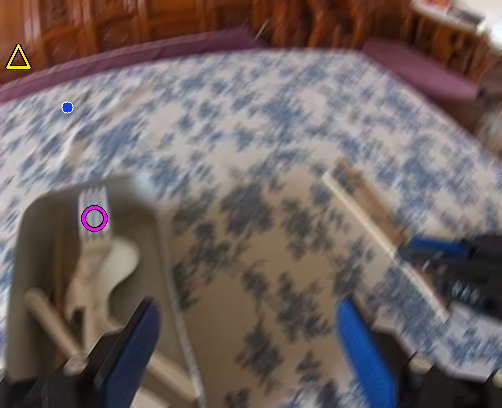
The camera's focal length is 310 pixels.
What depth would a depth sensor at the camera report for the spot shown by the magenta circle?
roughly 225 mm

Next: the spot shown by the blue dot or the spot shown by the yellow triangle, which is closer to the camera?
the spot shown by the blue dot

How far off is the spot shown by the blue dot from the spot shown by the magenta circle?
roughly 354 mm

